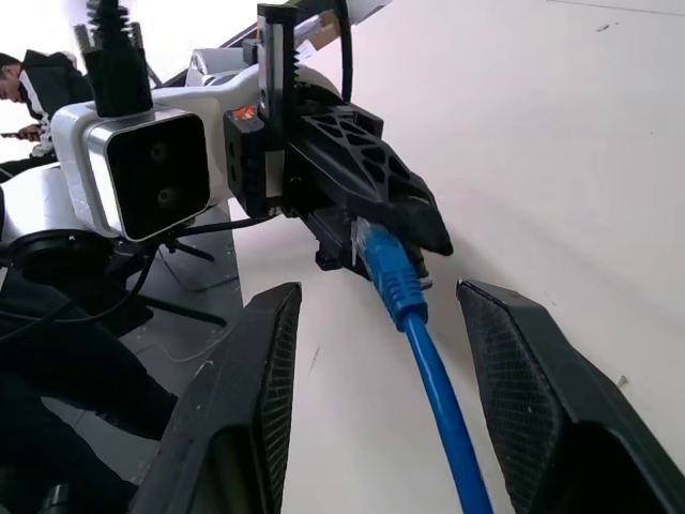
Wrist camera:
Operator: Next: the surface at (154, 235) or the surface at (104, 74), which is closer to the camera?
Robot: the surface at (104, 74)
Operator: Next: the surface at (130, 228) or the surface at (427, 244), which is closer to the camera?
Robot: the surface at (427, 244)
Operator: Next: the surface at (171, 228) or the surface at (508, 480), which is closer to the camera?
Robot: the surface at (508, 480)
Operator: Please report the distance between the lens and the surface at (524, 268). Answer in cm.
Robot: 21.2 cm
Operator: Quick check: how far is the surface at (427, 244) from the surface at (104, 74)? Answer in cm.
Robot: 12.5 cm
